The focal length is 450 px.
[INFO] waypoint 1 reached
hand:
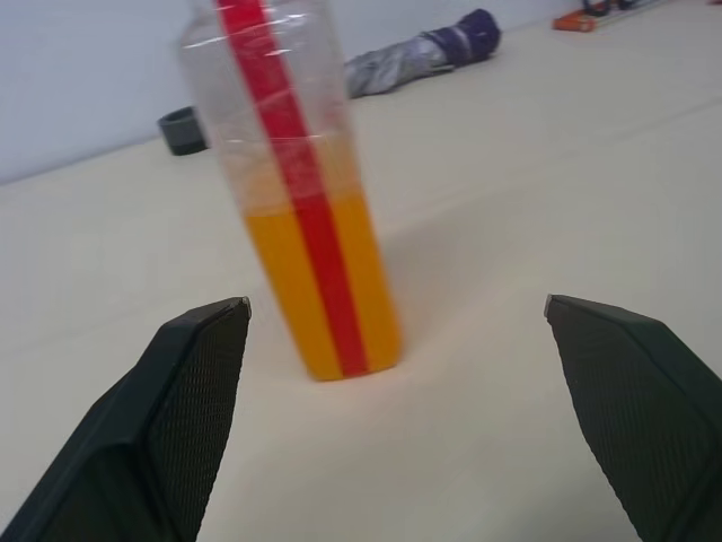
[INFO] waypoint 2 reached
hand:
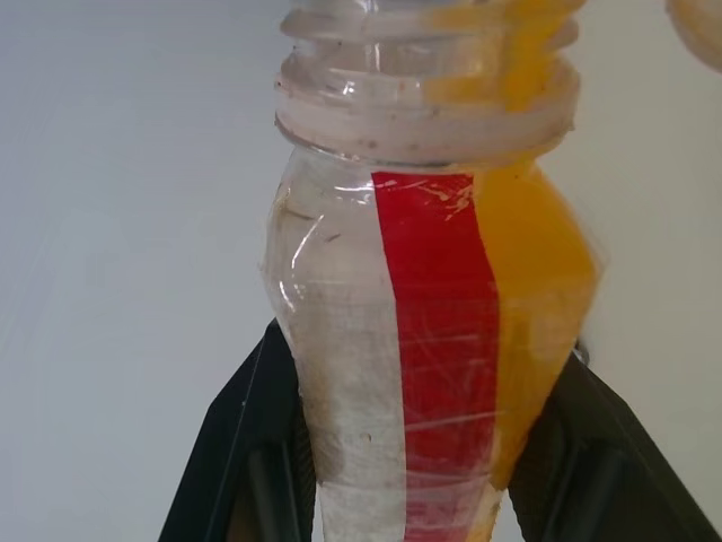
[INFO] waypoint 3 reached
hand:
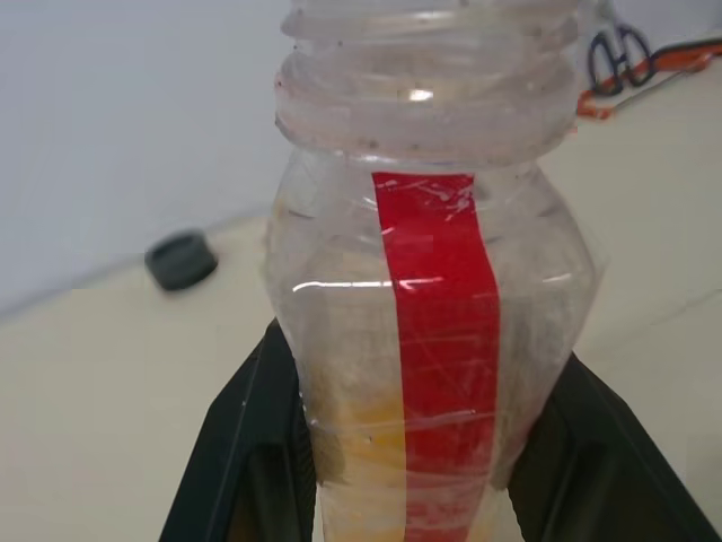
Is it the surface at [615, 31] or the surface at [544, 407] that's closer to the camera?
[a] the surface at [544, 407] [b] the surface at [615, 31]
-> a
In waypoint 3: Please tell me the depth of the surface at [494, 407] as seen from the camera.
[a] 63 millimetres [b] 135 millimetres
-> a
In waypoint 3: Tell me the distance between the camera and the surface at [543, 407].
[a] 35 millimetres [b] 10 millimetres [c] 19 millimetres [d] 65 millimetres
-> d
